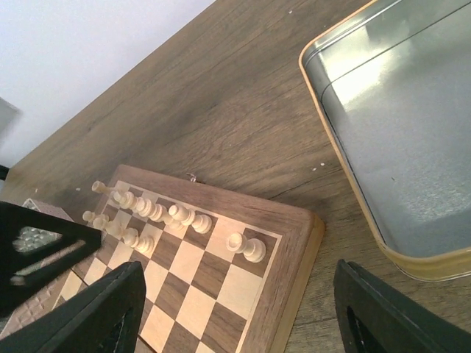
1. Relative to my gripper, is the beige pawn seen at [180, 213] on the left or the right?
I'd say left.
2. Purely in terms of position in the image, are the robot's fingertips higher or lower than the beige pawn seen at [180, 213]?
In the image, the robot's fingertips appear lower than the beige pawn seen at [180, 213].
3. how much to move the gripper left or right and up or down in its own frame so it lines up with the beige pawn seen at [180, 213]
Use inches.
Move the gripper 2 in to the left and 2 in down.
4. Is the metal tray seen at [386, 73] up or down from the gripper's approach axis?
Go up.
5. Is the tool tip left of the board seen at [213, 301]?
no
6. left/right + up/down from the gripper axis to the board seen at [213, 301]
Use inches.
In the tool frame, pointing the fingers straight at the board seen at [213, 301] calls for a shift of 1 in to the left and 4 in down.
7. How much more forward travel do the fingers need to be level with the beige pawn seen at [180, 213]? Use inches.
5 in or so.
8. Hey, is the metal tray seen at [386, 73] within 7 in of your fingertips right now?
no
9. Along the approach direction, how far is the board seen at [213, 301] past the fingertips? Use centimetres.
About 9 cm.
